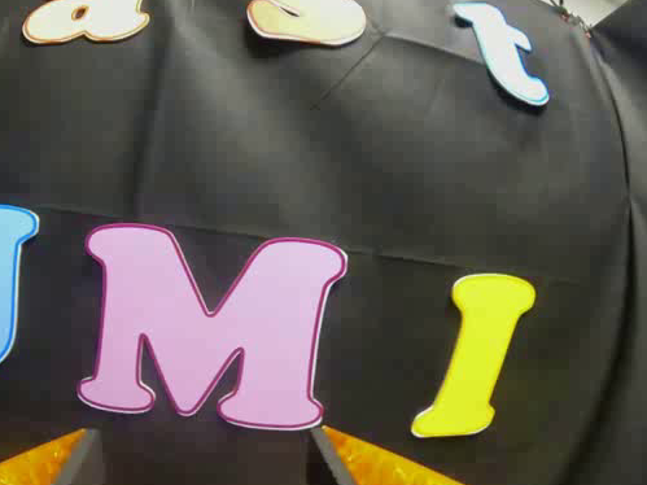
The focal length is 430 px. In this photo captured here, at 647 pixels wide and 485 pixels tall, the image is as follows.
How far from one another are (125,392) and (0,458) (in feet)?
1.09

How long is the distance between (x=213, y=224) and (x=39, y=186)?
10.55 inches

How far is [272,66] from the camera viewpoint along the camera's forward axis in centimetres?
59.1

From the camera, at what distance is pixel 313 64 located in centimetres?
60.2

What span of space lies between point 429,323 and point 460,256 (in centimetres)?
12.0

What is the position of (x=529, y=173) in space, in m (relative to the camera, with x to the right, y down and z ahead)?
(0.372, -0.134, 0.662)

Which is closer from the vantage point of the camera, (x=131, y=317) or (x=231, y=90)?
(x=131, y=317)

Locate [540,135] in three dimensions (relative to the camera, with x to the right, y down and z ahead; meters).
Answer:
(0.421, -0.219, 0.683)

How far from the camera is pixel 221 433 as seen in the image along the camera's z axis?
1.744 feet

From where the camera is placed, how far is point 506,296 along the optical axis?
0.62 metres

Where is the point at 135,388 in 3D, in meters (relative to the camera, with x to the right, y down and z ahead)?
(-0.250, 0.233, 0.502)

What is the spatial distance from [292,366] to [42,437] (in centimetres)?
42.7

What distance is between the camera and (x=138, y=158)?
0.53 metres

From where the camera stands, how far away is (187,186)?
0.54 meters

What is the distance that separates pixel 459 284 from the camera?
0.60 meters

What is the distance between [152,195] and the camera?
20.67 inches

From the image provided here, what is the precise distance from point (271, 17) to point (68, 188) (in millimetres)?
464

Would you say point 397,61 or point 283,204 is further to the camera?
point 397,61

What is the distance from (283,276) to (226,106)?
286mm

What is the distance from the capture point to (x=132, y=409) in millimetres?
503
